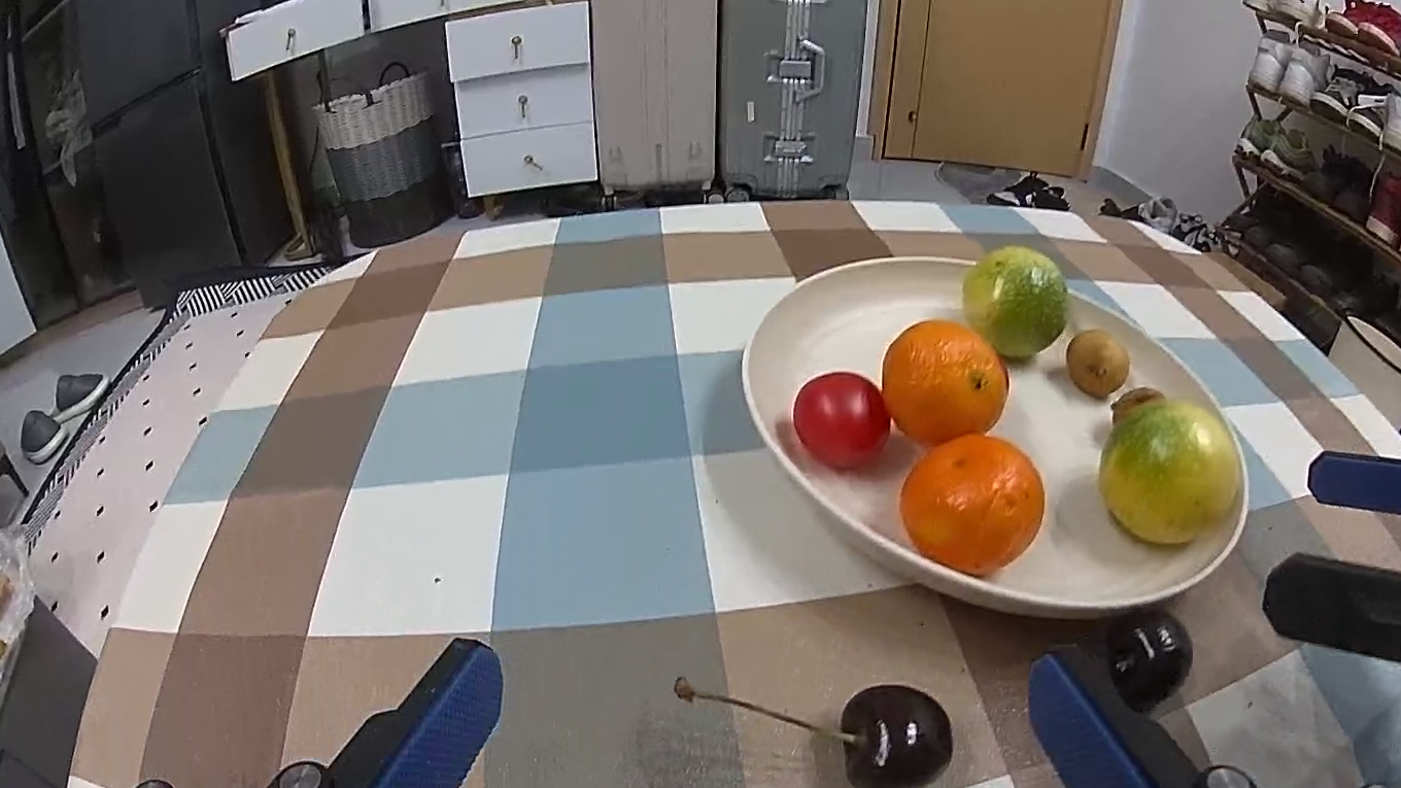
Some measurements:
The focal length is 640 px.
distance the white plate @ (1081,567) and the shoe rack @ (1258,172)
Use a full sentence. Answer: The segment joining the white plate @ (1081,567) and the shoe rack @ (1258,172) has a length of 220.2 cm.
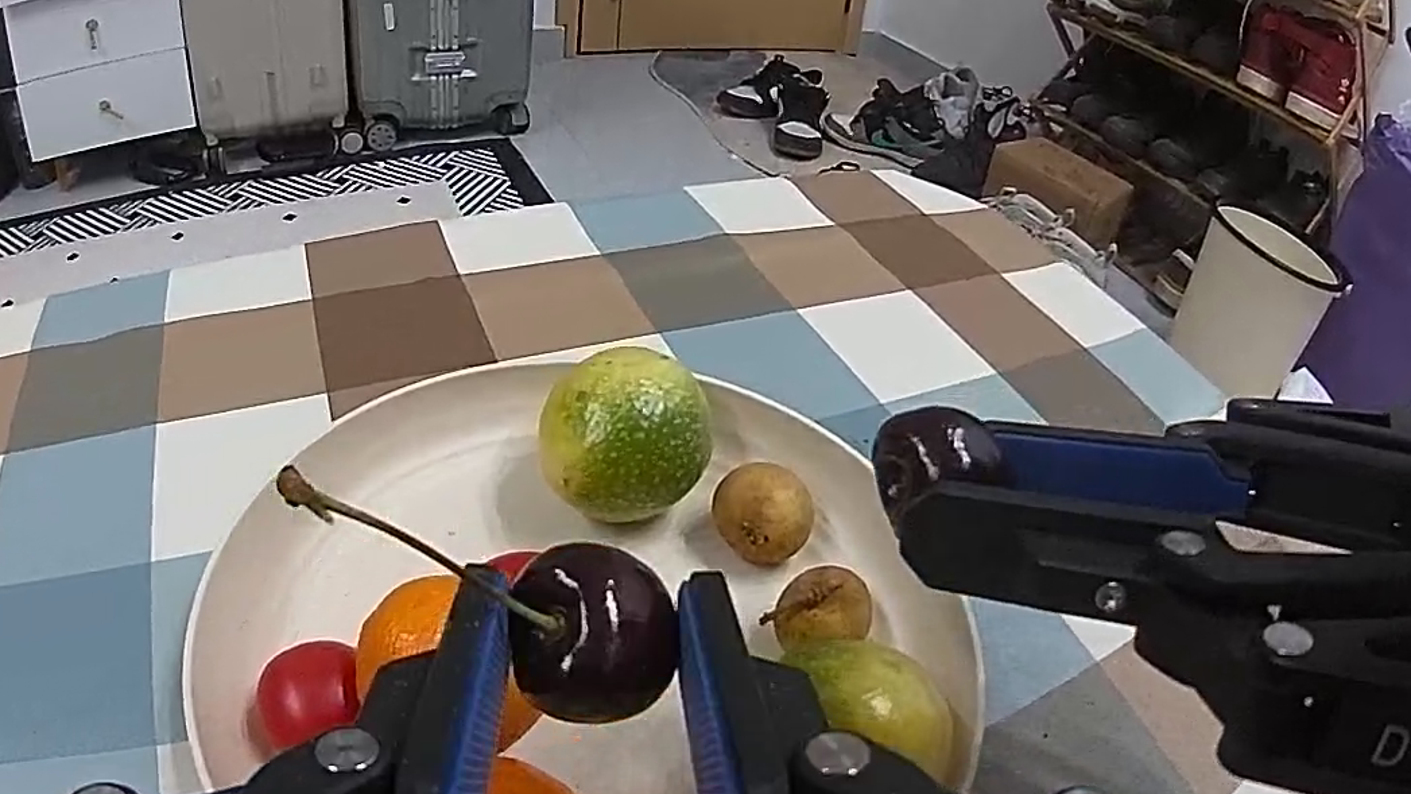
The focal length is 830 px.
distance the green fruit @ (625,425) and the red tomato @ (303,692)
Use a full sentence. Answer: The segment joining the green fruit @ (625,425) and the red tomato @ (303,692) has a length of 14.5 cm.
